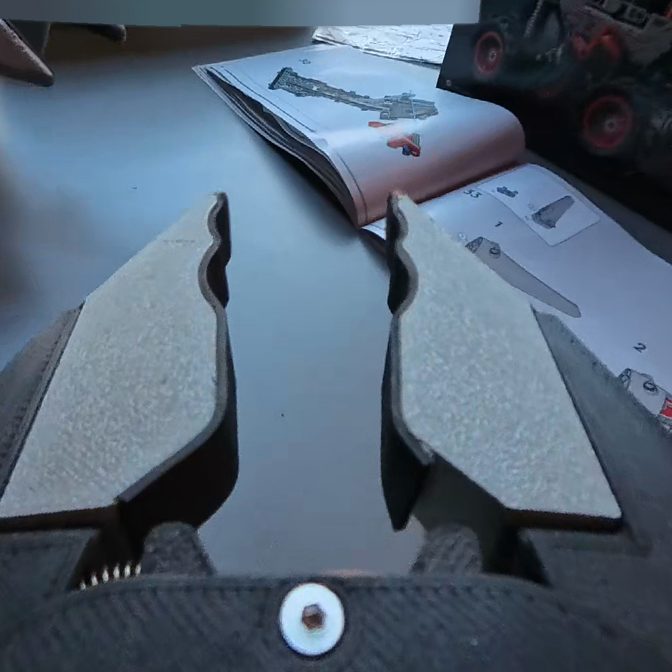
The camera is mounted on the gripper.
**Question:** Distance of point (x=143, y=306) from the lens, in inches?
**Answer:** Looks like 3.6 inches.

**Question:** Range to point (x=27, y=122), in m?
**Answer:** Approximately 0.288 metres.

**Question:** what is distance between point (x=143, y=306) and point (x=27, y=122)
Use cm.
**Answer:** The distance is about 27.3 centimetres.

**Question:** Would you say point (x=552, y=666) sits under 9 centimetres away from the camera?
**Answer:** Yes

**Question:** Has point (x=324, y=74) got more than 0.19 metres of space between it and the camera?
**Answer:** Yes

